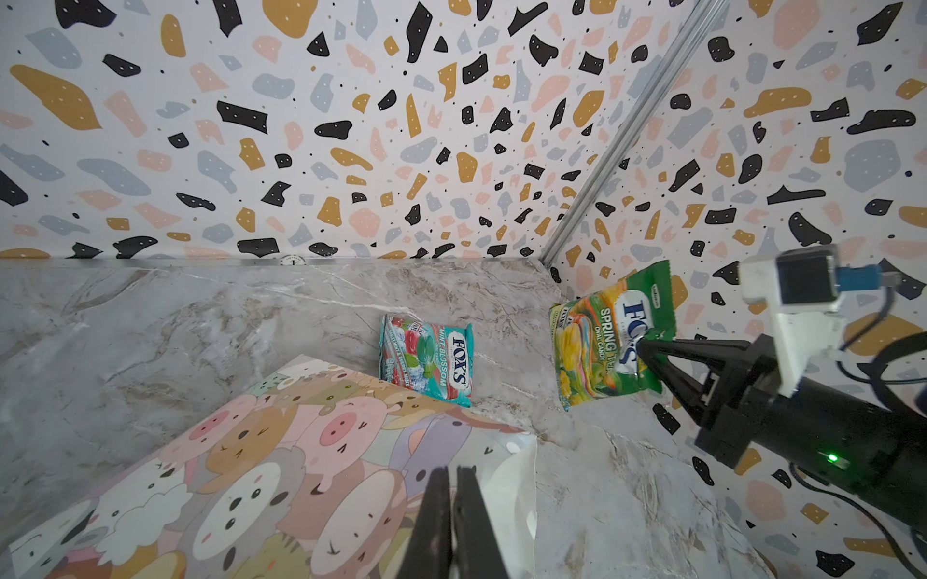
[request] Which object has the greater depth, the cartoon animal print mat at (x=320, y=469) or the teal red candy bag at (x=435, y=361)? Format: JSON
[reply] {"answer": "teal red candy bag"}
